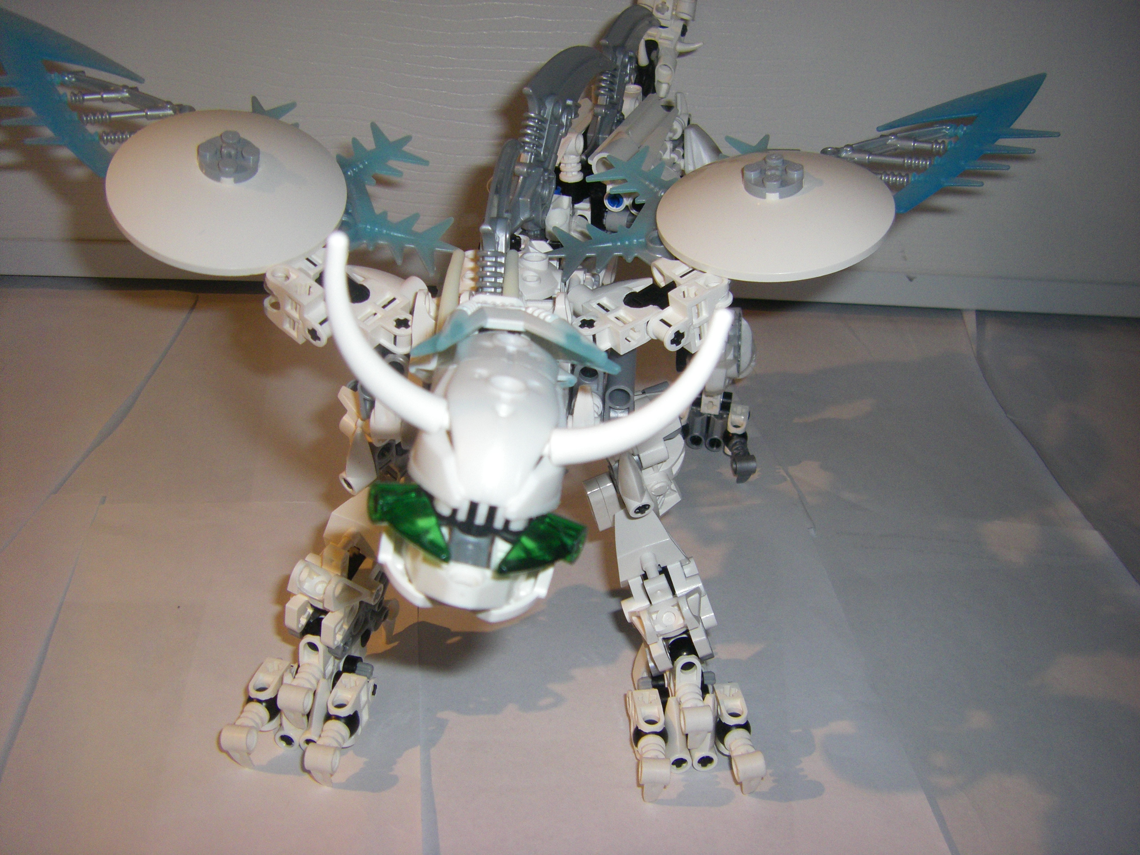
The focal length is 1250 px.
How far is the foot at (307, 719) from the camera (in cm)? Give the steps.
Edges: (318, 637), (245, 767)
True size ≈ 4.4 cm
Apparent size = √((318 - 245)² + (767 - 637)²) = 149 px
Depth = focal length · true size / apparent size = 1250 · 4.4 / 149 = 36.9 cm
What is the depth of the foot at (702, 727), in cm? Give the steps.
Edges: (646, 647), (646, 801)
True size ≈ 4.6 cm
Apparent size = 801 - 647 = 154 px
Depth = focal length · true size / apparent size = 1250 · 4.6 / 154 = 37.3 cm
